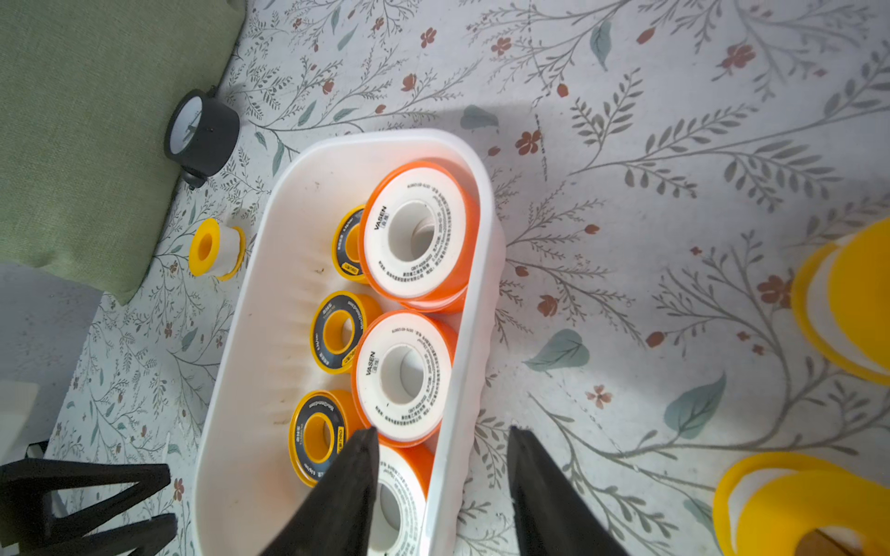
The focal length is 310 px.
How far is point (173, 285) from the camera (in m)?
0.389
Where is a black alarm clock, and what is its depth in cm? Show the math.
Pixel: (205, 126)
Endpoints: (171, 159), (230, 108)
Span in the image = sqrt((230 - 171)^2 + (159 - 108)^2) = 78 px
Real span ≈ 8.8 cm
Depth = focal length * real span / span in the image = 310 * 8.8 / 78 = 35.0 cm
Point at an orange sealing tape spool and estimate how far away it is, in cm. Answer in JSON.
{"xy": [418, 228], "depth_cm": 18.0}
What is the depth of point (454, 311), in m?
0.191
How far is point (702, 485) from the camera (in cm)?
13.6
